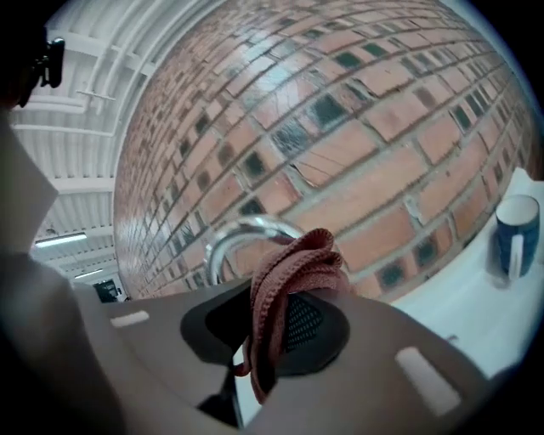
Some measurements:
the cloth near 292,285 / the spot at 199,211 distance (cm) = 26.3
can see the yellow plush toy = false
